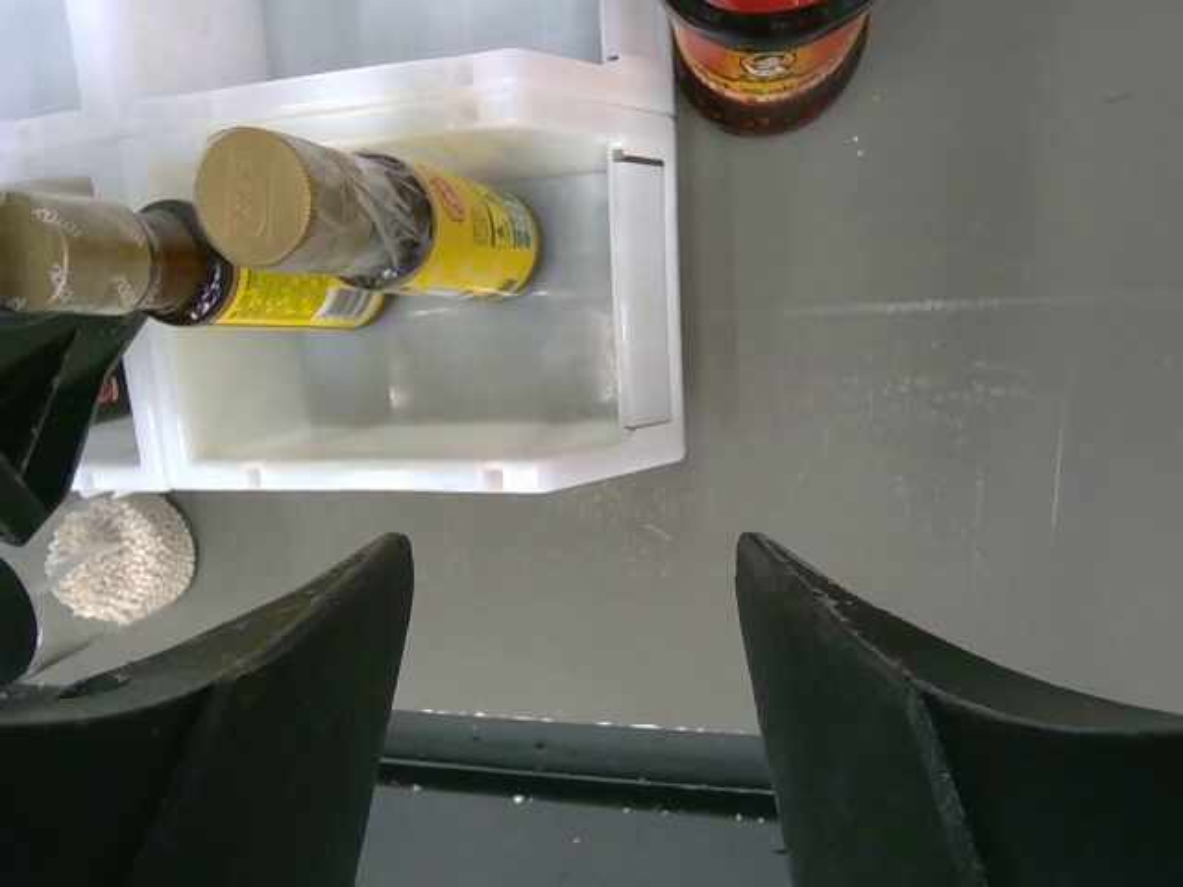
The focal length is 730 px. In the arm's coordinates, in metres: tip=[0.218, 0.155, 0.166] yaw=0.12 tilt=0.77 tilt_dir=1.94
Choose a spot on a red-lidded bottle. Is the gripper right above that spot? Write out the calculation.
Red-lidded bottle: pixel (762, 65)
Going straight down, the gripper lands at: (649, 466)
Error right in the image ≈ 0.034 m
Error up in the image ≈ 0.117 m
Image right, in the arm's axes = (cos(yaw), sin(yaw)) = (cos(0.12), sin(0.12)) = (0.993, 0.120)
Image up, in the arm's axes = (-sin(yaw), cos(yaw)) = (-0.120, 0.993)
Move = error right * image right + error up * image up = 0.034 * (0.993, 0.120) + 0.117 * (-0.120, 0.993) = (0.020, 0.120) m
Goal = tip + move = (0.218, 0.155) + (0.020, 0.120) = (0.238, 0.275) m
Length of the move = sqrt(0.020^2 + 0.120^2) = 0.122 m
Lined up (within 0.02 m)? 0.122 >= 0.02, so no
